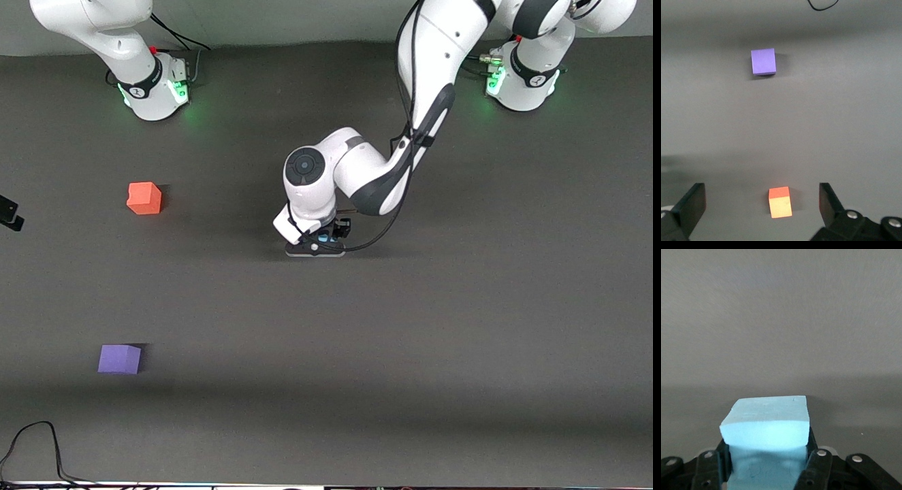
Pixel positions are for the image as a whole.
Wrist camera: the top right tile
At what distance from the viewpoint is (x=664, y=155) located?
58.9 centimetres

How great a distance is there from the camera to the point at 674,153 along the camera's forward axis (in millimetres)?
589

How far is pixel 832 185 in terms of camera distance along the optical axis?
24.55 inches

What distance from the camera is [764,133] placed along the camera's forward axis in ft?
1.94

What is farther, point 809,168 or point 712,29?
point 809,168

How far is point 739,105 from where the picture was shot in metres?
0.58

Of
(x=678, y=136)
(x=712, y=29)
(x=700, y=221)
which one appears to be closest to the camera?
(x=712, y=29)

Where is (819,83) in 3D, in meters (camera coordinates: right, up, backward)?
(0.112, 0.110, -0.578)

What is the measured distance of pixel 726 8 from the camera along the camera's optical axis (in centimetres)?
53.9

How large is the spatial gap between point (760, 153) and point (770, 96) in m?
0.18

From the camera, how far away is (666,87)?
1.839 ft

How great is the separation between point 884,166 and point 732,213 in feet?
1.66

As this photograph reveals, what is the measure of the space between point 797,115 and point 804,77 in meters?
0.11

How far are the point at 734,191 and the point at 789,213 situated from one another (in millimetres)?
186

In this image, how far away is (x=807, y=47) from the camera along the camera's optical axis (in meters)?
0.56

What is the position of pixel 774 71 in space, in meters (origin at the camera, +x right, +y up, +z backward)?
(-0.019, 0.130, -0.522)

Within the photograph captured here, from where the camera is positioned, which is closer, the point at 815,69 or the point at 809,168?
the point at 815,69
